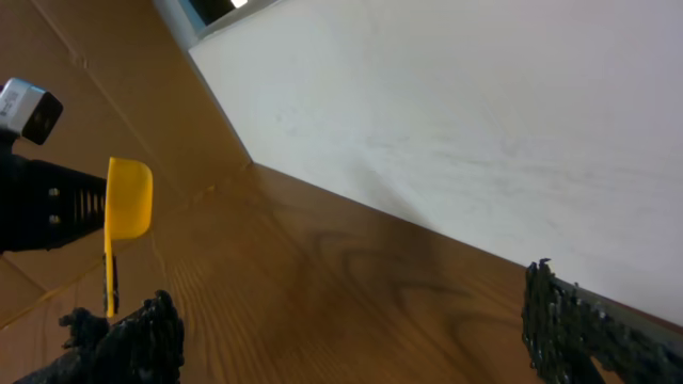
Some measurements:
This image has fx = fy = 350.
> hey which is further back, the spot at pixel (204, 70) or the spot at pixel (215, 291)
Looking at the spot at pixel (204, 70) and the spot at pixel (215, 291), the one further back is the spot at pixel (204, 70).
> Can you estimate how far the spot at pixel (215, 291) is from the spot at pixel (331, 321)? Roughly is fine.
A straight line from the spot at pixel (331, 321) to the spot at pixel (215, 291) would be 251 mm long.
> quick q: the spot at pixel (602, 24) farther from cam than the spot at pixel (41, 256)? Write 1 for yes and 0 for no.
0
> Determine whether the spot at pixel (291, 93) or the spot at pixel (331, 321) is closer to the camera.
Of the spot at pixel (291, 93) and the spot at pixel (331, 321), the camera is closer to the spot at pixel (331, 321).
